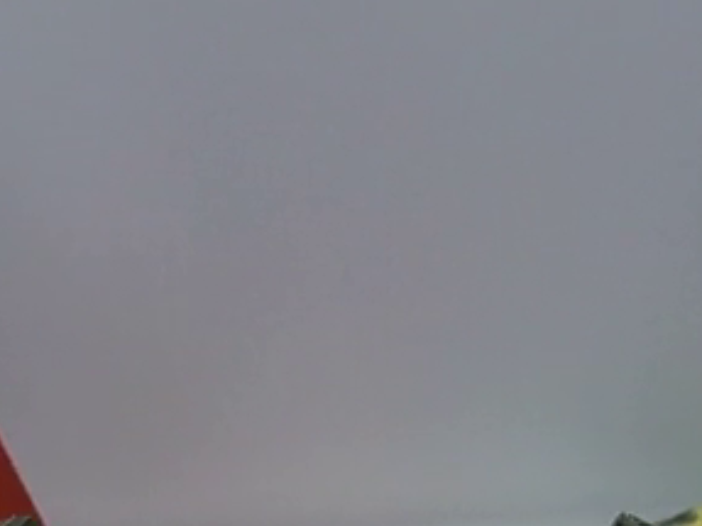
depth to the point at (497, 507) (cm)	95
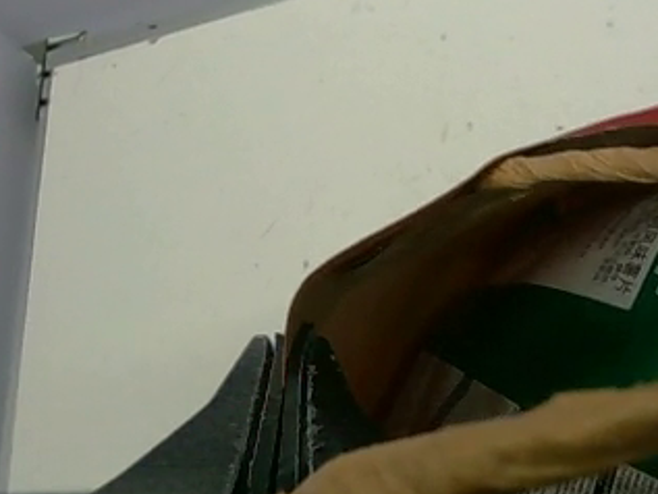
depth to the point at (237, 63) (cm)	59
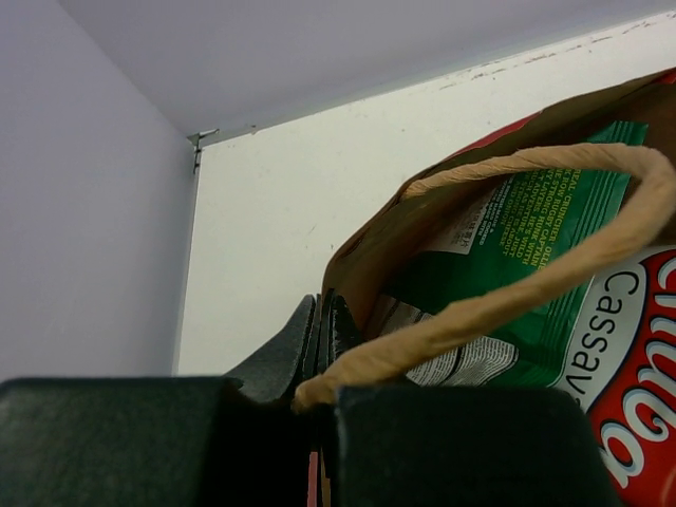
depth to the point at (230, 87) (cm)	59
